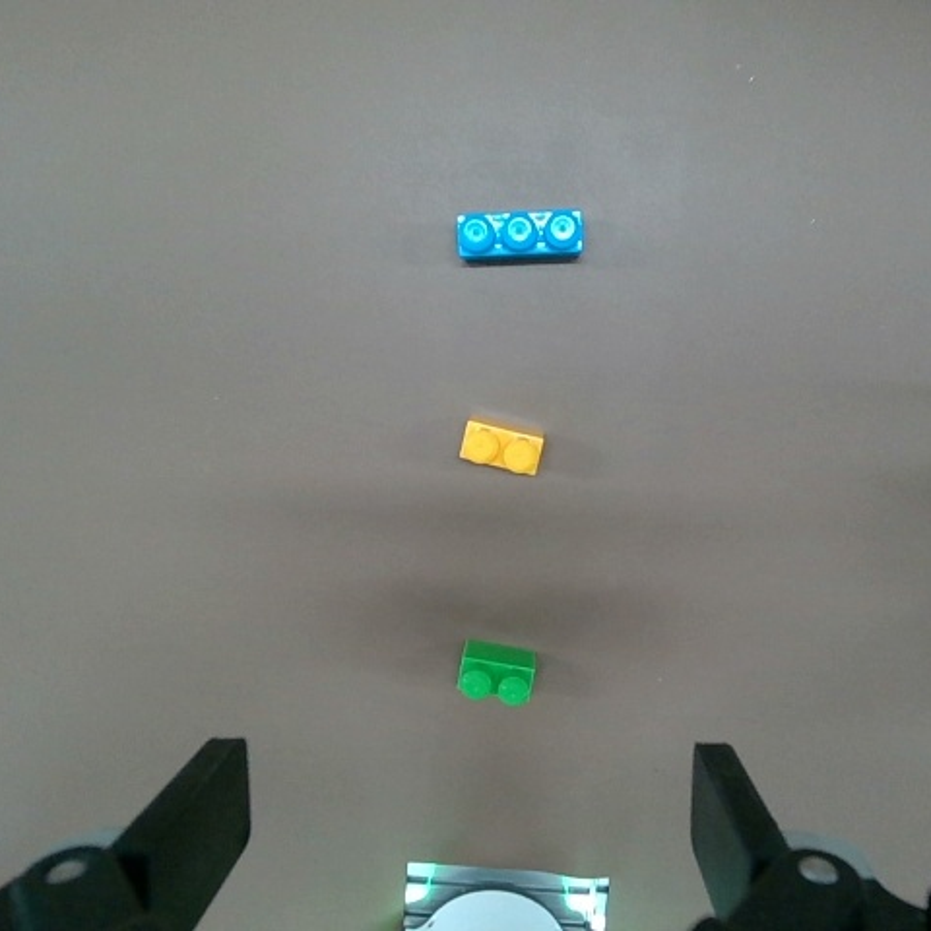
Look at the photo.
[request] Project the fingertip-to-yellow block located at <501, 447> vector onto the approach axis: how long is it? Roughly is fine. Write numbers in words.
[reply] Forty-four centimetres.
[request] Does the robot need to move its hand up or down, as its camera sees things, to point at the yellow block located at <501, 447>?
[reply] Up.
